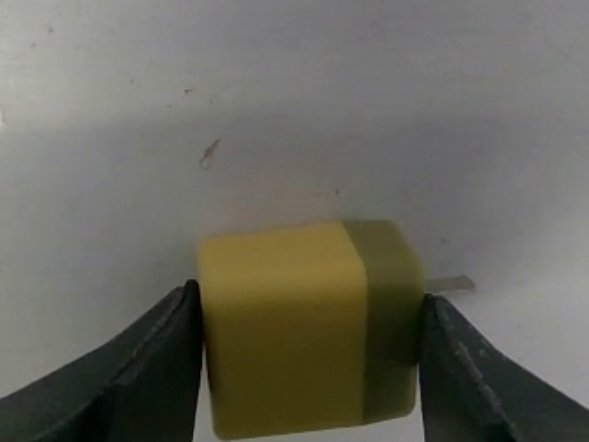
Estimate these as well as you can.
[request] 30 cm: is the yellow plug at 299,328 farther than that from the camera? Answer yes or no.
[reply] No
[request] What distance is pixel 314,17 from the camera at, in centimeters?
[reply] 13.7
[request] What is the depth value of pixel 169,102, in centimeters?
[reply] 13.8
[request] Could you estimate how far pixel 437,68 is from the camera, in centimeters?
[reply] 14.8
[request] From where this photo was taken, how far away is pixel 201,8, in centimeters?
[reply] 13.2
